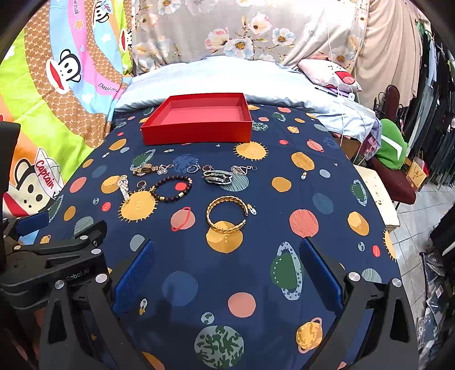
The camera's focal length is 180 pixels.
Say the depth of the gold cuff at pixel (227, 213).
9.7 in

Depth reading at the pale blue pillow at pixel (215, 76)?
29.3 in

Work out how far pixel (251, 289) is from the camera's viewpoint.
6.9 in

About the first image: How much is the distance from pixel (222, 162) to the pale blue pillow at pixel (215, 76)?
26.2 in

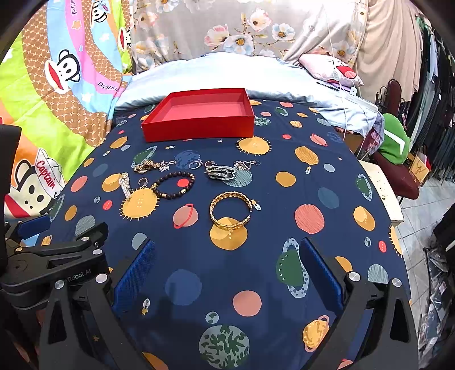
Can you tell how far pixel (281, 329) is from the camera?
5.3 in

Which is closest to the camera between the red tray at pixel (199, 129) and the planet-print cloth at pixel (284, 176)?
the planet-print cloth

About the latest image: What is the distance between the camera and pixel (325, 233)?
8.3 in

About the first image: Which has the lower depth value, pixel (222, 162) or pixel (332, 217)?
pixel (332, 217)

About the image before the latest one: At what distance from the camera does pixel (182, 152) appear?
13.7 in

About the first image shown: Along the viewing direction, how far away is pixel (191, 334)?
5.4 in

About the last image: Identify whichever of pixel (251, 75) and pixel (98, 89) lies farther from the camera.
pixel (251, 75)

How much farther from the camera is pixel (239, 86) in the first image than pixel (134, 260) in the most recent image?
20.9 in

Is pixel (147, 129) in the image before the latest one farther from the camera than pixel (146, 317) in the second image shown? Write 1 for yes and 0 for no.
1

